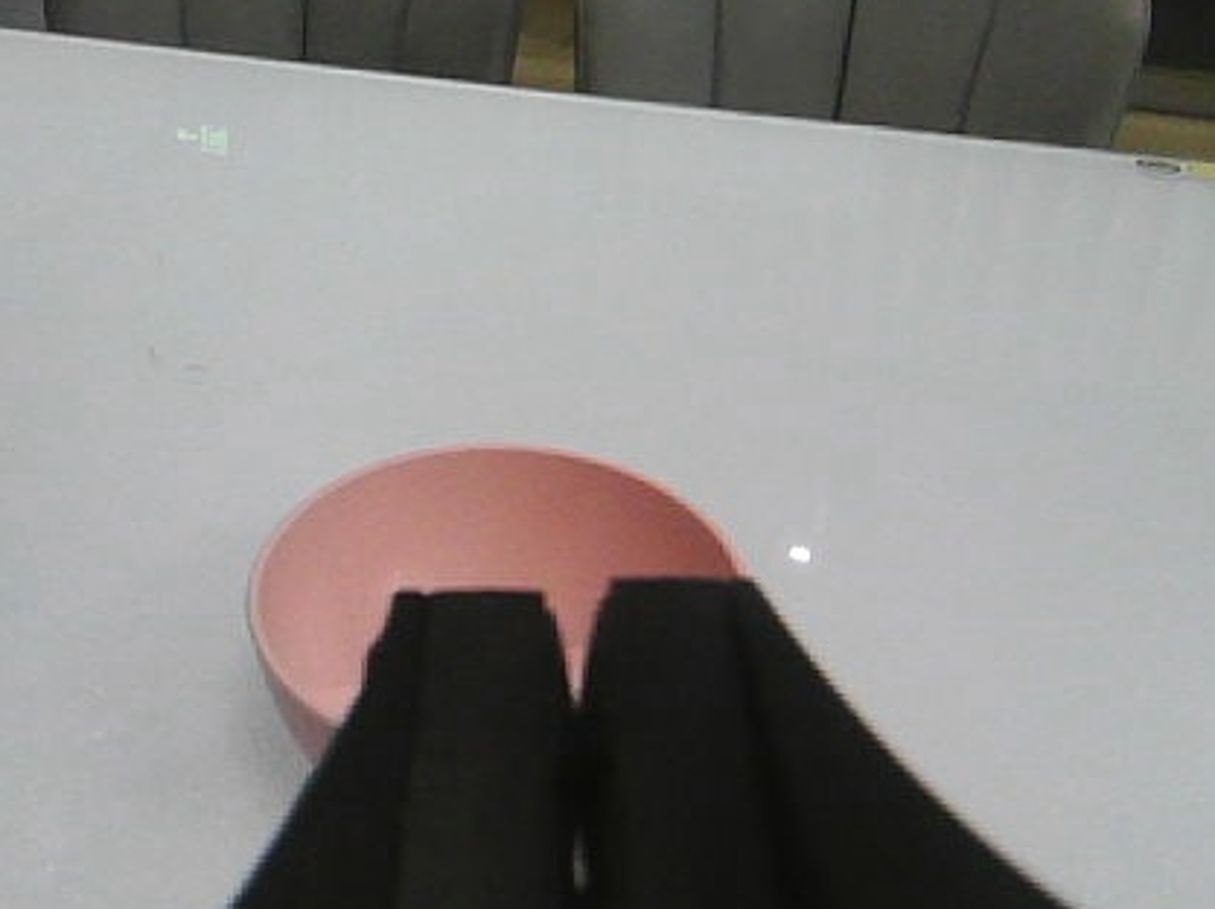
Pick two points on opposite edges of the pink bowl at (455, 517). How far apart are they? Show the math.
Actual size ≈ 13.3 cm
Edges: (255, 633), (700, 515)
Size in the image = sqrt((700 - 255)^2 + (633 - 515)^2) = 460 px
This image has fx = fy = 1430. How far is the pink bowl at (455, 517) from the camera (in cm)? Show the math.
Depth = focal length * actual size / size in the image = 1430 * 13.3 / 460 = 41.3 cm
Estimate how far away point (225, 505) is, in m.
0.514
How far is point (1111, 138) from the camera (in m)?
1.203
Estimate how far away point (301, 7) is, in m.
1.455
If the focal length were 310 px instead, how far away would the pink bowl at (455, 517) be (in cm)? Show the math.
Depth = focal length * actual size / size in the image = 310 * 13.3 / 460 = 9.0 cm
